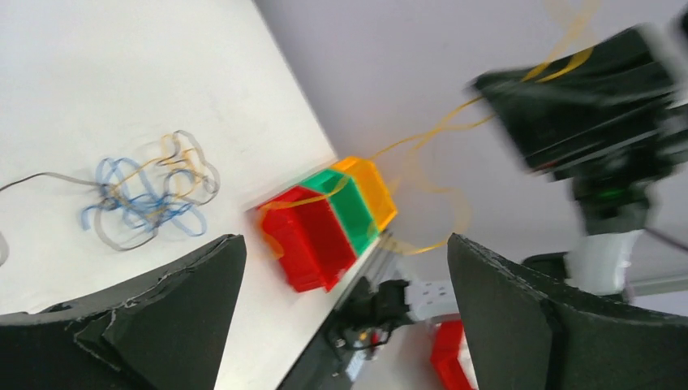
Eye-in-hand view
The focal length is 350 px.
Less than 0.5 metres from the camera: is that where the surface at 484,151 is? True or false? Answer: False.
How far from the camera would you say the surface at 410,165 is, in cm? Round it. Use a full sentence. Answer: Measured from the camera, the surface at 410,165 is 89 centimetres away.
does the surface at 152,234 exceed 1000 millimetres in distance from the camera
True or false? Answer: False.
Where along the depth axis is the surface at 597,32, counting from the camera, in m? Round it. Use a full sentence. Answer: Measured from the camera, the surface at 597,32 is 0.63 metres away.
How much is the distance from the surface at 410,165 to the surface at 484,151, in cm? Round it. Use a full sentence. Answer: The 3D distance between the surface at 410,165 and the surface at 484,151 comes to 18 centimetres.
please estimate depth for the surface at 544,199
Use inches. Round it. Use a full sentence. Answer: Seen from the camera, the surface at 544,199 lies at a depth of 31 inches.
